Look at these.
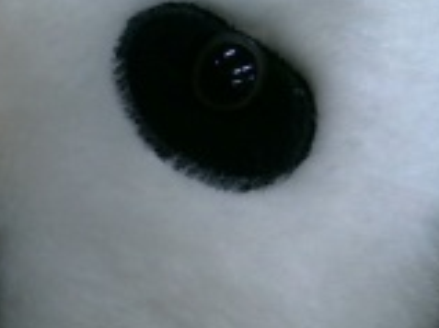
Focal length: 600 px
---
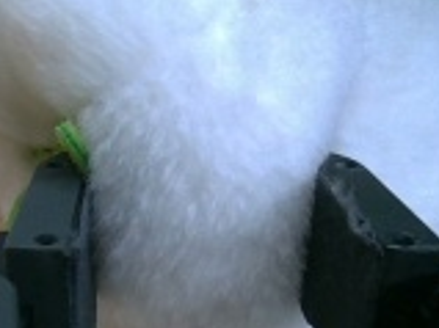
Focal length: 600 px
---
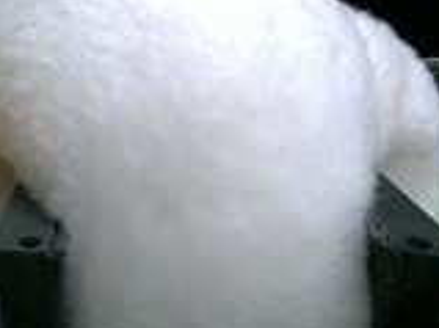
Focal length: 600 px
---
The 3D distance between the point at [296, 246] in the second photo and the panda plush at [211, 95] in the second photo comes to 2.9 cm.
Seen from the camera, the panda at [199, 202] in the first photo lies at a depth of 8.4 cm.
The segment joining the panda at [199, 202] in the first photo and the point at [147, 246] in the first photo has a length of 1.0 cm.
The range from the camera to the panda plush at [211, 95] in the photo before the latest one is 10.3 cm.
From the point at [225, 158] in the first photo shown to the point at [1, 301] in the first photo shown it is 3.7 cm.
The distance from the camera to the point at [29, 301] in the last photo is 7.3 cm.
